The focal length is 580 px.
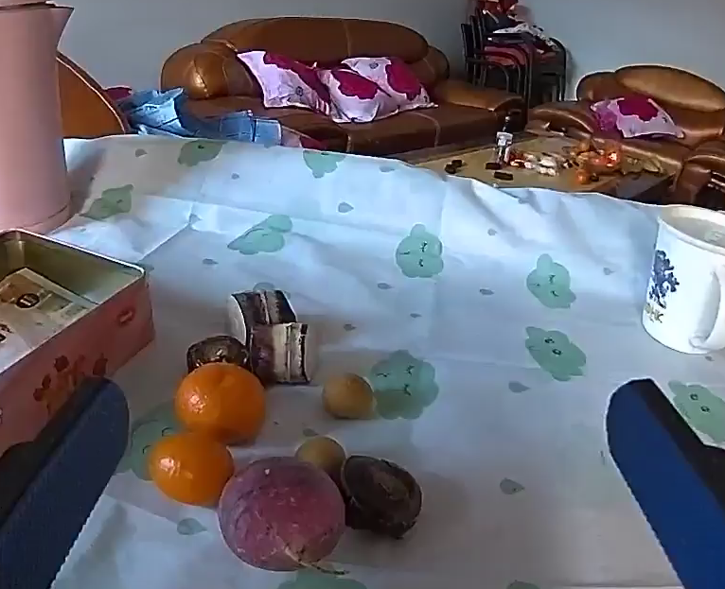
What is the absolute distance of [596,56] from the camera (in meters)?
3.90

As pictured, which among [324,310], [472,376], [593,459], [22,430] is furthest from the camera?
[324,310]

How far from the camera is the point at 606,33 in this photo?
379.1cm

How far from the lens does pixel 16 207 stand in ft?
1.55

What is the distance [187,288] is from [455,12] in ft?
14.61

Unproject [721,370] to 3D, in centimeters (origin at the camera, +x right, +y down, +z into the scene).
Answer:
(27.9, 6.8, 39.1)

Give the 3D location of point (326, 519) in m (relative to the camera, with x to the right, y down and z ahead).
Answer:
(-0.014, 0.091, 0.221)

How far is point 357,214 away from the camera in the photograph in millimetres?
552

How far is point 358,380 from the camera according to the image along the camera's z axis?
1.079 feet

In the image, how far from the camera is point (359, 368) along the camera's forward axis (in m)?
0.37

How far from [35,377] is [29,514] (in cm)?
23.9

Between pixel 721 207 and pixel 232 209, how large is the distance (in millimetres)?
3093

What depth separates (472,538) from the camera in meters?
0.26

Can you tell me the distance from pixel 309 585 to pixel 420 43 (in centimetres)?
387.7

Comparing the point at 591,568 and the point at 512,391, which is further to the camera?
the point at 512,391

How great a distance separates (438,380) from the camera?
1.215 feet

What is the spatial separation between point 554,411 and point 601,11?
439.4 cm

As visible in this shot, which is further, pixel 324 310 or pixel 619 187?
pixel 619 187

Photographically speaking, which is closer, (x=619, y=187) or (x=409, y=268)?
(x=409, y=268)

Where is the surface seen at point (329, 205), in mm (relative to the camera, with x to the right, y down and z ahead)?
(-32, -85, 556)

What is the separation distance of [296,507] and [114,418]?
128 millimetres

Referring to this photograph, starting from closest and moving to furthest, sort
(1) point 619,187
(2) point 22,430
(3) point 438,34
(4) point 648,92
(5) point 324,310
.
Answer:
(2) point 22,430 → (5) point 324,310 → (1) point 619,187 → (4) point 648,92 → (3) point 438,34

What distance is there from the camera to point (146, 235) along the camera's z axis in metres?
0.51
